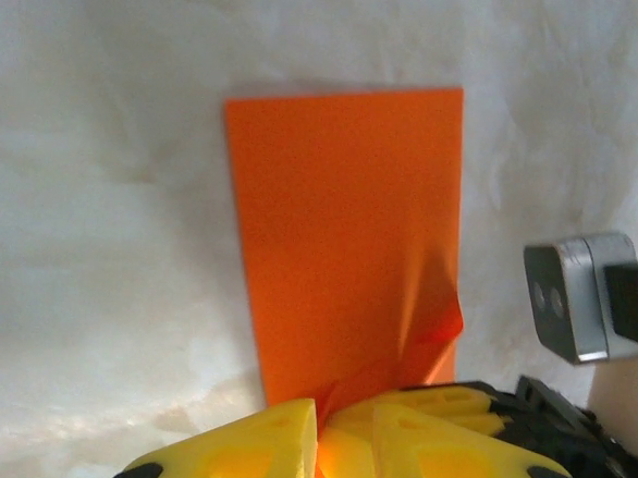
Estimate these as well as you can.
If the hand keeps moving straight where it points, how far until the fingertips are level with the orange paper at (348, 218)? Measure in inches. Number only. 2.7
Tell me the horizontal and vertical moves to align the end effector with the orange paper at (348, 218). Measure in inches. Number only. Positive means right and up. (+0.0, +0.9)
